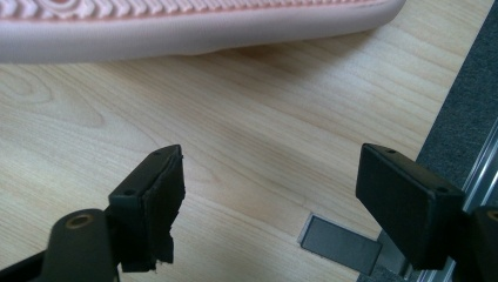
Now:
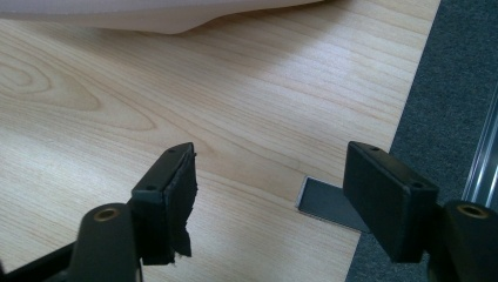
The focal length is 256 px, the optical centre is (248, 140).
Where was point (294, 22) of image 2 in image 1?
[314, 47]
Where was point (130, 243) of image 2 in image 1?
on the gripper
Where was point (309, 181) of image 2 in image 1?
[314, 219]
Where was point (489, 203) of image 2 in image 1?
[484, 204]
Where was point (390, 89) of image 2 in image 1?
[409, 130]
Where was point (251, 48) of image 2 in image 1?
[266, 73]
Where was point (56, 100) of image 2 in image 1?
[58, 113]
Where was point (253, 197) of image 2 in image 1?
[256, 230]
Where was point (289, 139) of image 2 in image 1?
[298, 174]
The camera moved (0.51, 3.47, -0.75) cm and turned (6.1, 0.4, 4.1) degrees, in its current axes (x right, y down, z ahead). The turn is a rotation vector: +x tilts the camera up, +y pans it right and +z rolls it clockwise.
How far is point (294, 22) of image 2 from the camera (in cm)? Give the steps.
Same point in image 1: (314, 47)
Lens distortion: small
With the camera's turn undone = (314, 47) rotated by (-6.1, -0.4, -4.1) degrees = (304, 73)
Parallax in y = 73 − 22 = 51 px
Pixels from centre = 73 − 140 = -67 px
Depth = (focal length × move down − pixels from centre × move ahead) / parallax = (256 × 3.47 − (-67) × (-0.75)) / 51 = (888.32 − 50.25) / 51 = 838.07 / 51 = 16.4 cm
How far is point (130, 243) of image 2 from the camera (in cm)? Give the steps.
Same point in image 1: it moves with the camera, so can't triangulate
Depth by eye ≈ 5.6 cm
